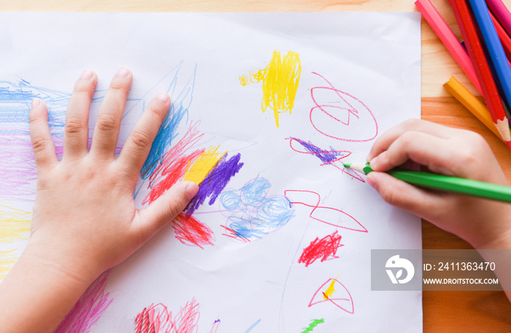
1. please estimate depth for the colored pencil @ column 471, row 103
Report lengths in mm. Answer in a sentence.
The scene depth at the colored pencil @ column 471, row 103 is 213 millimeters.
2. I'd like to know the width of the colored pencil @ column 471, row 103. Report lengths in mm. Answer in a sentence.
The breadth of the colored pencil @ column 471, row 103 is about 8 millimeters.
